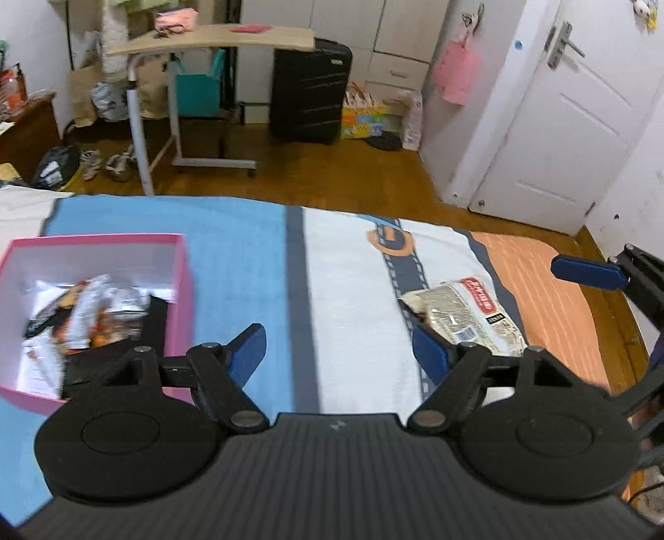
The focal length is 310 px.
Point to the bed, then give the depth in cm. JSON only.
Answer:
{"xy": [249, 258], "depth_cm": 43.9}

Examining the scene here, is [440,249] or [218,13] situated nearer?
[440,249]

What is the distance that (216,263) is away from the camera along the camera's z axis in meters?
0.422

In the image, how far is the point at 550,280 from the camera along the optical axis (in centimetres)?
50.4

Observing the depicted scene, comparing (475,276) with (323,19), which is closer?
(475,276)

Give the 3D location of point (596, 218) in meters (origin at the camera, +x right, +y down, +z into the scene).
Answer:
(1.493, -0.218, 1.293)

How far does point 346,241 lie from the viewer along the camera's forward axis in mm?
495

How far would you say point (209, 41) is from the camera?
0.589 m

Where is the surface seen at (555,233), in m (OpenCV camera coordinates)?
(1.267, -0.133, 1.456)

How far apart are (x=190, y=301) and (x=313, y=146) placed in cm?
130.0

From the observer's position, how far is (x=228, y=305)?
0.383m

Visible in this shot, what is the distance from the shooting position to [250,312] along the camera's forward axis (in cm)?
38.4

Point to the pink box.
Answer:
(183, 291)

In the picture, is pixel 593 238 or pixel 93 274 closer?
pixel 93 274

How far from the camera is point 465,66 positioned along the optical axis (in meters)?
1.031

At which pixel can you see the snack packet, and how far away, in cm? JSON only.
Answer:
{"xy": [465, 316], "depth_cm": 37.6}

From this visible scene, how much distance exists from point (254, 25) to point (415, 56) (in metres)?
0.961

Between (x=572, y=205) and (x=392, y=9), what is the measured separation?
1376 mm

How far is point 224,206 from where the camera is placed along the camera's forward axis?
49.6cm

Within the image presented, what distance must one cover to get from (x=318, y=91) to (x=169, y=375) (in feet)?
4.691
